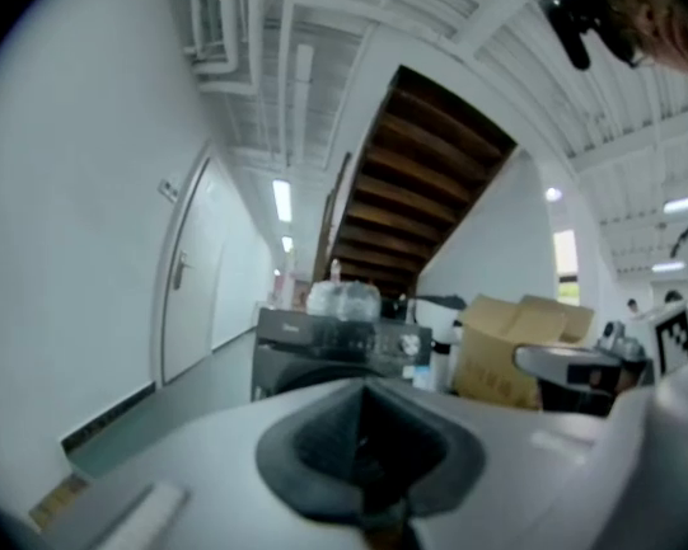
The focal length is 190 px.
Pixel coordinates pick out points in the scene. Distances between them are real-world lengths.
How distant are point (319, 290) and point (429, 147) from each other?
1.481m

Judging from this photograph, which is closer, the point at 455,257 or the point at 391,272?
the point at 455,257

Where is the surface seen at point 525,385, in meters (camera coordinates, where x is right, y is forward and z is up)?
(0.761, 0.520, -0.463)

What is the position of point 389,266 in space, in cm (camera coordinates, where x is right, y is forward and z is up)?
(56.1, 229.4, 11.3)

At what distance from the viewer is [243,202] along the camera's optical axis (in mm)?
2461

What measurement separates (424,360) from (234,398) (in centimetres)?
159.0

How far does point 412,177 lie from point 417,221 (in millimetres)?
535

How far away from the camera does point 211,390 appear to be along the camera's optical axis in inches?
51.68

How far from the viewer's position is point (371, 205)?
1.804 m

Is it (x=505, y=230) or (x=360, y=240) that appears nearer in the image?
(x=505, y=230)

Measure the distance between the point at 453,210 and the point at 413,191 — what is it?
1.689ft

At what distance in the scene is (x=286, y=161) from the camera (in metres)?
1.838

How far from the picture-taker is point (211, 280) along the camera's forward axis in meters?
1.955

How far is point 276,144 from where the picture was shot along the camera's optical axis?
174.4cm

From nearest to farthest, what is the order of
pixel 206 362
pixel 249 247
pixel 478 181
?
pixel 478 181 < pixel 206 362 < pixel 249 247

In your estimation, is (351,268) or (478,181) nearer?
(478,181)

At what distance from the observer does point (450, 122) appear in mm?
1143

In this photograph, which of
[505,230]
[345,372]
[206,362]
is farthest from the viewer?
[206,362]

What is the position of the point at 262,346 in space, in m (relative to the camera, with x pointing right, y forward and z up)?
(-0.243, 0.523, -0.207)

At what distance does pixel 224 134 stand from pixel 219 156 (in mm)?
232

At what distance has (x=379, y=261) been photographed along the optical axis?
7.389ft

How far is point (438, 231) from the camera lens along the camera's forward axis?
199.8 centimetres

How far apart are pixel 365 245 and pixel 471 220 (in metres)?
1.209
